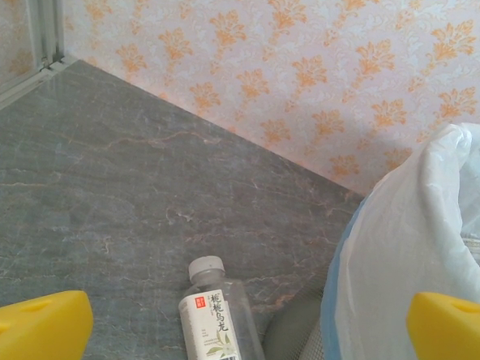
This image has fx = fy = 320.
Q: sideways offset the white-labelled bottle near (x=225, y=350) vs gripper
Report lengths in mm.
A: left by 22mm
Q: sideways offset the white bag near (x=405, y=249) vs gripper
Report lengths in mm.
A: right by 85mm
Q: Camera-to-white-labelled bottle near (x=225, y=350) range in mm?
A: 301mm
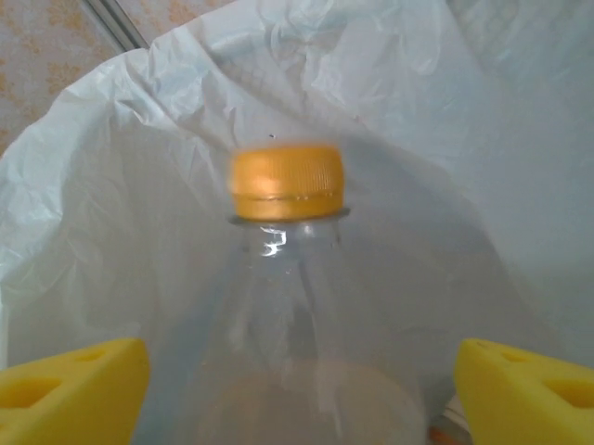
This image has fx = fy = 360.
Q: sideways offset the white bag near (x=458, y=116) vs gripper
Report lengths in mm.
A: right by 42mm
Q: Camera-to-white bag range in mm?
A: 97mm
